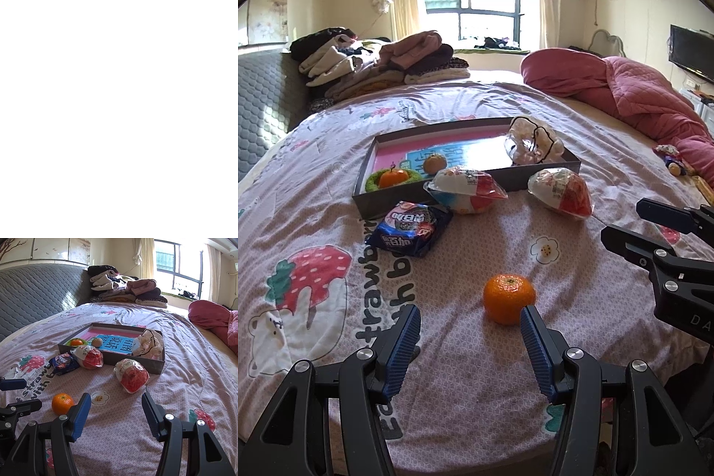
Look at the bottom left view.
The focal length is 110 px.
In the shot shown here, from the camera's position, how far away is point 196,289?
239.6cm

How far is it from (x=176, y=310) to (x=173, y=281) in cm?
249.7

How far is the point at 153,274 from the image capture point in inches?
79.60

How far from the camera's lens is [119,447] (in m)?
0.119

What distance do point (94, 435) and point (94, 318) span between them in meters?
0.607

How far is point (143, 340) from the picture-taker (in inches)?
12.39

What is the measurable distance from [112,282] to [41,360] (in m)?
1.360

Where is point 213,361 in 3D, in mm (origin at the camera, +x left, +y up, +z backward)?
(-325, -7, -286)

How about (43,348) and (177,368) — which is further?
(43,348)

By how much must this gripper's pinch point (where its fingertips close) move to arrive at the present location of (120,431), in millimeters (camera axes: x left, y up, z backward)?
(-3, -65, -16)

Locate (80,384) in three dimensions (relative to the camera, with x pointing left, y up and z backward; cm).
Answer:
(7.9, -5.6, -22.0)

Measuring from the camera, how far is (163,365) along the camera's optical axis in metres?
0.242

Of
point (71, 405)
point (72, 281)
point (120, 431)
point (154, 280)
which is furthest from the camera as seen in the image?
point (154, 280)

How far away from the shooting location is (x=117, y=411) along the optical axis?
17.3 centimetres

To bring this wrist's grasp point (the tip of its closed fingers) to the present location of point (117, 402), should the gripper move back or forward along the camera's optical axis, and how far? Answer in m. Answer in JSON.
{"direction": "forward", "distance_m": 0.063}

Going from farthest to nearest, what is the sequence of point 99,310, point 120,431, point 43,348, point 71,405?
1. point 99,310
2. point 43,348
3. point 71,405
4. point 120,431

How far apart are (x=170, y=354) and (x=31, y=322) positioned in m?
0.935

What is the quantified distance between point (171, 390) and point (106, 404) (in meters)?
0.132

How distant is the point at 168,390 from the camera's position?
205 mm

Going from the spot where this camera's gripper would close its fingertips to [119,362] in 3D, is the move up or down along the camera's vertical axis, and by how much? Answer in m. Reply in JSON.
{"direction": "up", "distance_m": 0.036}

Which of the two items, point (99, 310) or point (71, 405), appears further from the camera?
point (99, 310)

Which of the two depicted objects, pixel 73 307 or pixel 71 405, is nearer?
pixel 71 405

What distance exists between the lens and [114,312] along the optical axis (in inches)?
29.55

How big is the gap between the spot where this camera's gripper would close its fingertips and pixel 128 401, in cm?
7.4

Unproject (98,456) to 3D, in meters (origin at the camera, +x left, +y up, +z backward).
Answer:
(0.028, -0.132, -0.105)

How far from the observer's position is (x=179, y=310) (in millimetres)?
1122

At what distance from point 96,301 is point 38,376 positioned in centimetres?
135.6
